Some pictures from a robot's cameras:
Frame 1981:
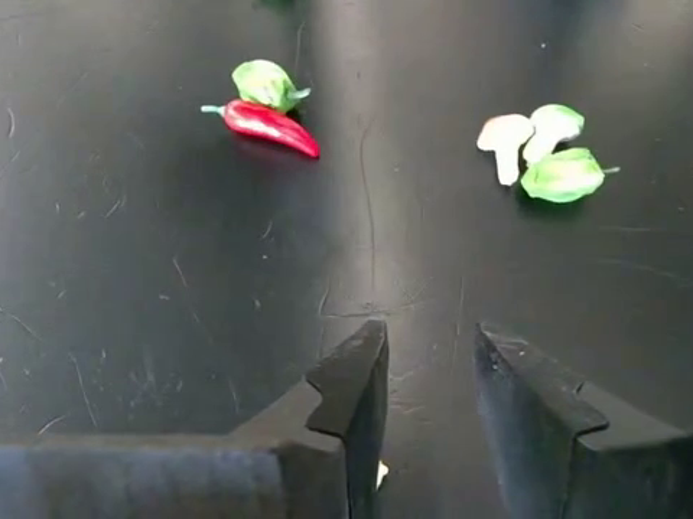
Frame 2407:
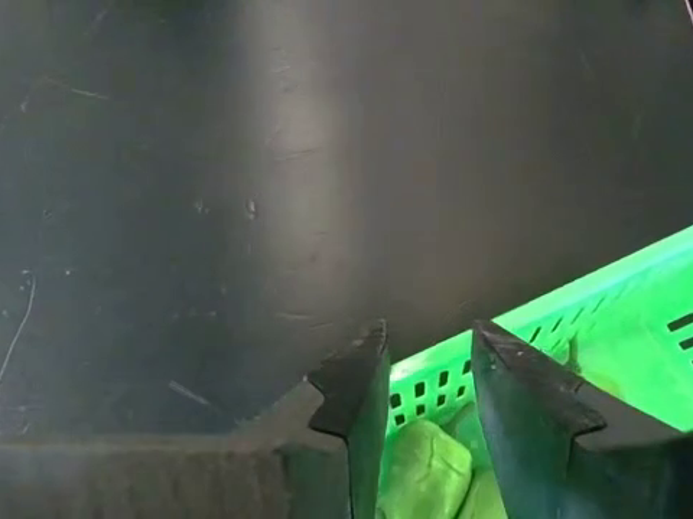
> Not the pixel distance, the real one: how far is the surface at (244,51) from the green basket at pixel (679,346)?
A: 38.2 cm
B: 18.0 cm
B: 18.0 cm
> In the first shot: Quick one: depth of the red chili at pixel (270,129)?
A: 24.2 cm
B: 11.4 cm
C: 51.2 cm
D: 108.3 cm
A: 24.2 cm
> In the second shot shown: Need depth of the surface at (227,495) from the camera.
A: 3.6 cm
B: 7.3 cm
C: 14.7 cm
A: 3.6 cm
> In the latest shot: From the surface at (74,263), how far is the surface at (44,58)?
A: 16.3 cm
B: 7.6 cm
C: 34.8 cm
B: 7.6 cm
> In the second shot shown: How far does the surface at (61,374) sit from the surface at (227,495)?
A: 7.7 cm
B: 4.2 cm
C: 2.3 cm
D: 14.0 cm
D: 14.0 cm
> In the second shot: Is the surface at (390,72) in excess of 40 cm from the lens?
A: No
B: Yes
A: No
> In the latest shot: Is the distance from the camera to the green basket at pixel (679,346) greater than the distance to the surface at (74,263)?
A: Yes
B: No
B: No
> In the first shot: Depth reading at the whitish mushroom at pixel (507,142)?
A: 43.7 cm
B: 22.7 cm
B: 22.7 cm
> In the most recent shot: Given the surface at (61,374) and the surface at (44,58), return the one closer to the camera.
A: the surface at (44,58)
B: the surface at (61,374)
B: the surface at (61,374)
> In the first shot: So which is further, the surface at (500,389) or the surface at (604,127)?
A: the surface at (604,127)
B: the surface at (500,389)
A: the surface at (604,127)
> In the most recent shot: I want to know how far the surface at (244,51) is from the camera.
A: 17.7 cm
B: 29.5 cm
A: 17.7 cm
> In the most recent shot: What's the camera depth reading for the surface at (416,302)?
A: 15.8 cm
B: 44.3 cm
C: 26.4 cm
A: 15.8 cm
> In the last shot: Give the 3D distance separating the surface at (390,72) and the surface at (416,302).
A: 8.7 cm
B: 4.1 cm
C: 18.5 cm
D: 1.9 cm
A: 8.7 cm
